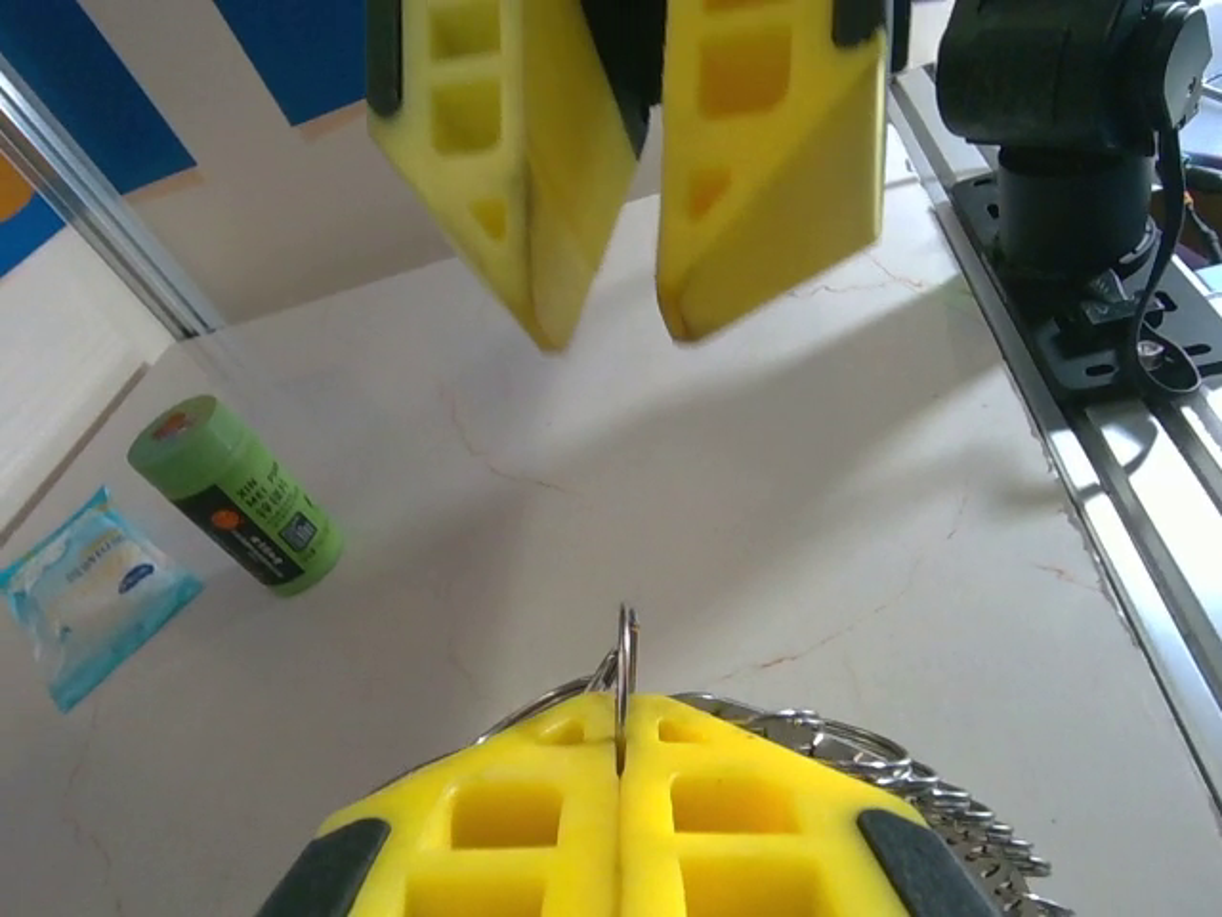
Now find how far the green cylinder at 197,453 is from the blue-white packet at 96,587.
(a) 10.0 centimetres (b) 18.7 centimetres (c) 5.3 centimetres (d) 2.8 centimetres
Answer: (b) 18.7 centimetres
Who is nearer to the camera, the blue-white packet at 96,587 or the green cylinder at 197,453?
(a) the green cylinder (b) the blue-white packet
Answer: (a) the green cylinder
How long do you think the green cylinder at 197,453 is?
(a) 4.0 centimetres (b) 8.0 centimetres (c) 11.4 centimetres (d) 5.6 centimetres
Answer: (c) 11.4 centimetres
